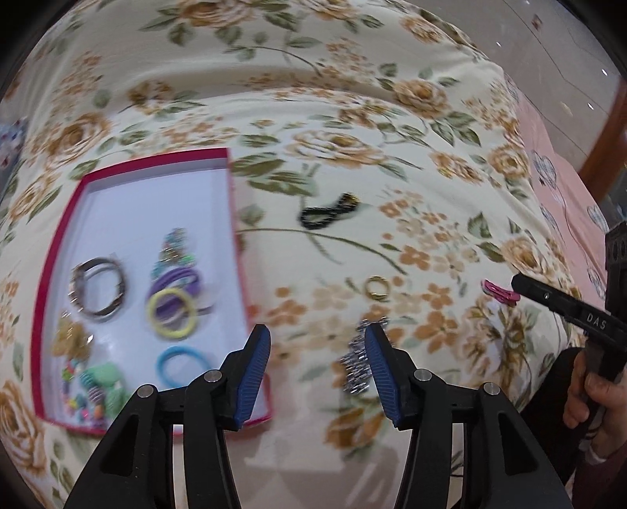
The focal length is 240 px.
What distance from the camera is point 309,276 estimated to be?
8.21 inches

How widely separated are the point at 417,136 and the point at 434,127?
133 mm

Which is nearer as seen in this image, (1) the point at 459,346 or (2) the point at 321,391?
(2) the point at 321,391

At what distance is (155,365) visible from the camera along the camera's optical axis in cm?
13.8

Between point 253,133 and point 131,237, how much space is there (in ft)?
0.82

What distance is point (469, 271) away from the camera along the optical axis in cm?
24.7

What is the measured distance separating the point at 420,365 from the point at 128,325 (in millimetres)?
238

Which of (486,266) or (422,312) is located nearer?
(422,312)

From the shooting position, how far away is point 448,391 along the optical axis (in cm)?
6.7

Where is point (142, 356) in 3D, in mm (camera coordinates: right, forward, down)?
(-133, 138, 67)

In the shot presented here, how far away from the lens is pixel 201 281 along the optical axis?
173mm

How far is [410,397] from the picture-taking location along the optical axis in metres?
0.07

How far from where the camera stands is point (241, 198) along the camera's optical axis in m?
0.26

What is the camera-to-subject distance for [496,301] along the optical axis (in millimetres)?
225

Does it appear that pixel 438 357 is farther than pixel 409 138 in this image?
No

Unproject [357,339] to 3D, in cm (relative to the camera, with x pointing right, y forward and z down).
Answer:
(3.1, 18.2, 5.6)

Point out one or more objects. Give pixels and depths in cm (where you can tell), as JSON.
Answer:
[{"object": "pink clip", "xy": [500, 292], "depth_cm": 23.2}, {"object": "blue ring", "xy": [178, 366]}, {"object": "yellow ring", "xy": [173, 313]}, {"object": "red box", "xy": [63, 251]}, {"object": "gold ring", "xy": [377, 288]}, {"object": "black bracelet", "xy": [329, 212]}]

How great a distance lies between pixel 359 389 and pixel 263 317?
9.1 centimetres
